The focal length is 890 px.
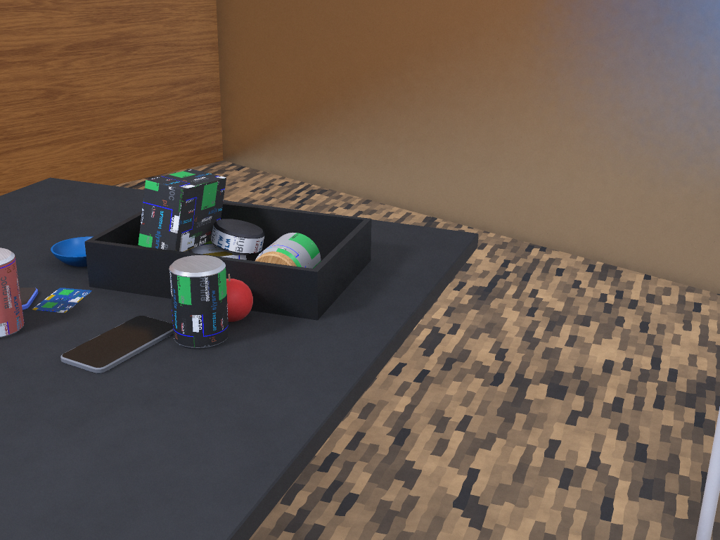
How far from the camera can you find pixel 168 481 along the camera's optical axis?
2.972ft

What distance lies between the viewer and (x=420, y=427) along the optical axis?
235.3cm

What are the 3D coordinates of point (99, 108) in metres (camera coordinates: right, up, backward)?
(-1.267, 0.785, -4.313)

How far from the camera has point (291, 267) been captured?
1.267 m

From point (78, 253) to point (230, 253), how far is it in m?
0.276

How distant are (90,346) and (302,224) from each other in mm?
466

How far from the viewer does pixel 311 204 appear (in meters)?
4.223

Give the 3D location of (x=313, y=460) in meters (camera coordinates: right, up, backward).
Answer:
(-0.114, -0.473, -2.205)

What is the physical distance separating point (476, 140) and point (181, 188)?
2.605 m

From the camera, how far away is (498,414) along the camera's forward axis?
2423 mm

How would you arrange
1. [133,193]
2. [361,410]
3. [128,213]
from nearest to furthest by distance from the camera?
[128,213] < [133,193] < [361,410]

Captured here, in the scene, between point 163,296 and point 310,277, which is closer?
point 310,277

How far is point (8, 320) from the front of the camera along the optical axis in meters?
1.205

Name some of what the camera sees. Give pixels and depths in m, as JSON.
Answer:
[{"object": "box", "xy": [181, 209], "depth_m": 1.340}, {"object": "can", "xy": [238, 237], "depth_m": 1.418}]

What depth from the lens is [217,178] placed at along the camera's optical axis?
4.747 ft

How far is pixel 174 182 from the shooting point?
4.480ft

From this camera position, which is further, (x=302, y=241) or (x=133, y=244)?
(x=133, y=244)

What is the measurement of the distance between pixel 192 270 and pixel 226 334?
108mm
